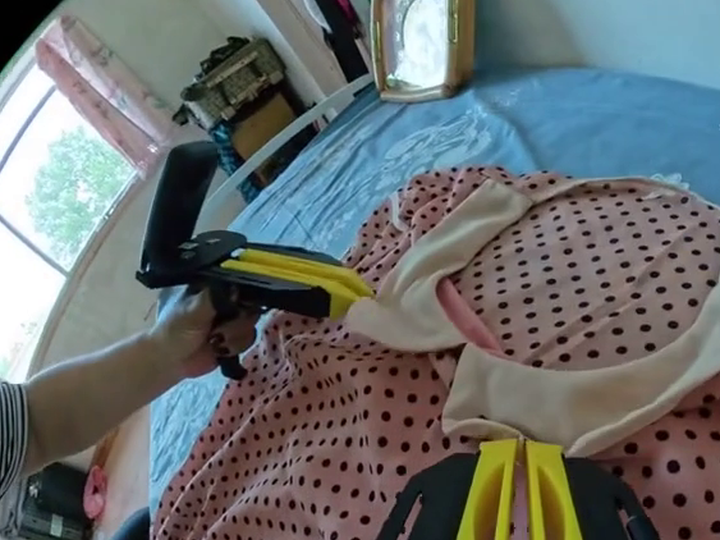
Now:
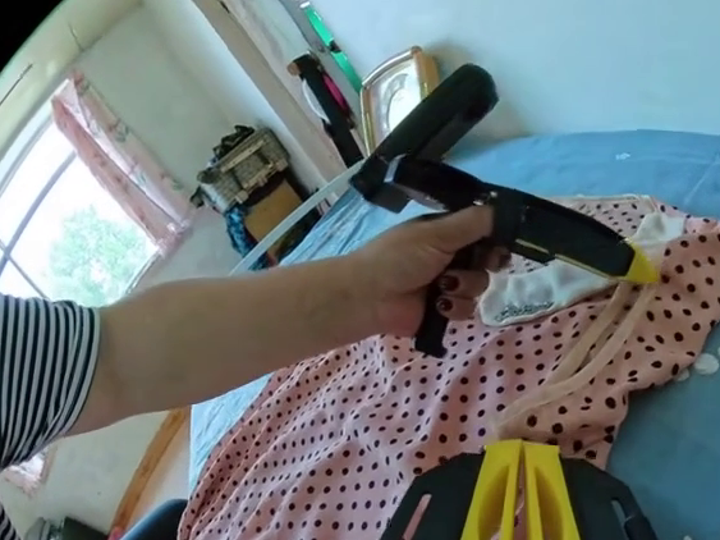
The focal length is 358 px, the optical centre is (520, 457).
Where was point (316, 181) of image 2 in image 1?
[313, 94]
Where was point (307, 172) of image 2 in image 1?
[304, 84]
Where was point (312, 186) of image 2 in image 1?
[309, 100]
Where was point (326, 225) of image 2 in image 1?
[317, 150]
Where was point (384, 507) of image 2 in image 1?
out of view
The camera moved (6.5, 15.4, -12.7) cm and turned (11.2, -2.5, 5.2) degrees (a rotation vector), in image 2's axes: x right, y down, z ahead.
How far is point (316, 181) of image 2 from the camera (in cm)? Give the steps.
Match in image 1: (313, 94)
Lens distortion: too large to triangulate
Depth by eye ≈ 185.9 cm
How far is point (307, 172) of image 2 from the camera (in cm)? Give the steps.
Match in image 1: (304, 84)
Lens distortion: too large to triangulate
Depth by eye ≈ 179.6 cm
